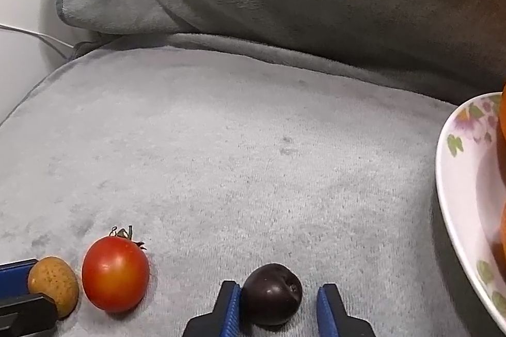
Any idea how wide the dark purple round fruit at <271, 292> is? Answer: To fit around the dark purple round fruit at <271, 292>, the fingers should spread 0.022 m.
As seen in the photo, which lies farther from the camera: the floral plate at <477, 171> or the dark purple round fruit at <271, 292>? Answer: Out of the floral plate at <477, 171> and the dark purple round fruit at <271, 292>, the one further from the camera is the floral plate.
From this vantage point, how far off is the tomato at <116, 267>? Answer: The z-distance from the camera to the tomato at <116, 267> is 0.118 m.
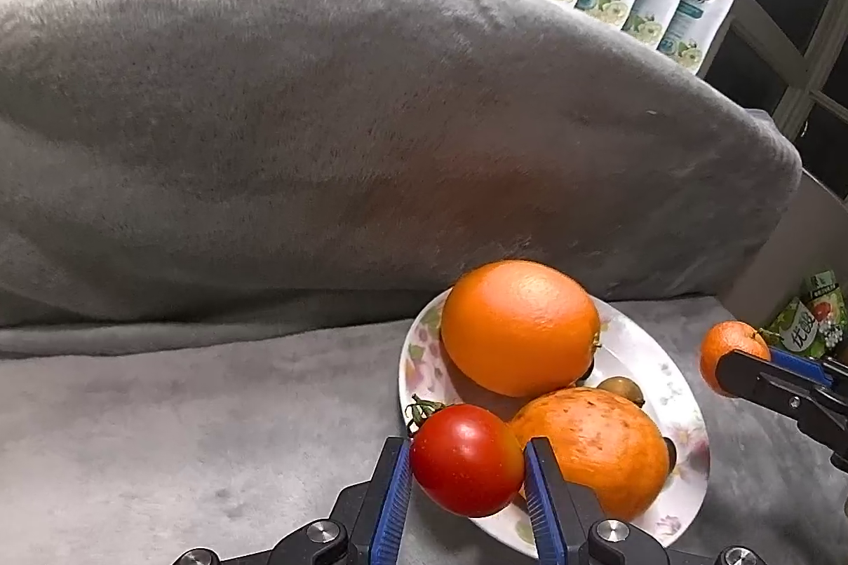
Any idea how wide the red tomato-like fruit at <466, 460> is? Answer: To fit around the red tomato-like fruit at <466, 460>, the fingers should spread 0.032 m.
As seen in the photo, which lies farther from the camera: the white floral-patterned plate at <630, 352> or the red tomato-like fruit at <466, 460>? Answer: Out of the white floral-patterned plate at <630, 352> and the red tomato-like fruit at <466, 460>, the one further from the camera is the white floral-patterned plate.
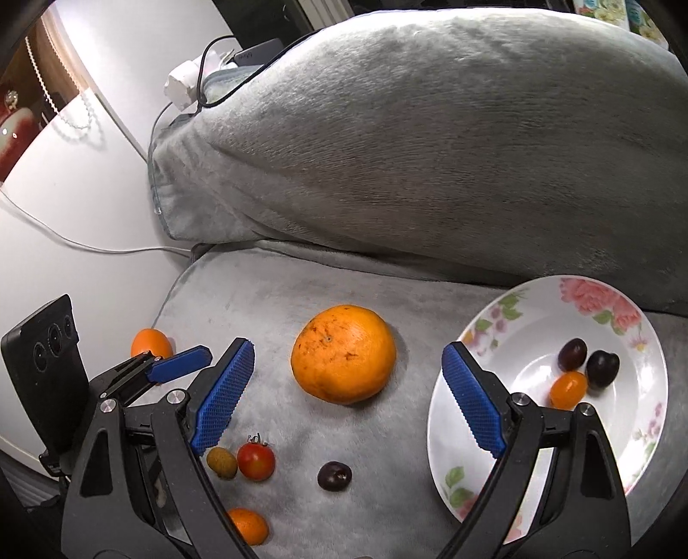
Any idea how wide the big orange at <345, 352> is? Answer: To fit around the big orange at <345, 352>, the fingers should spread 0.069 m.
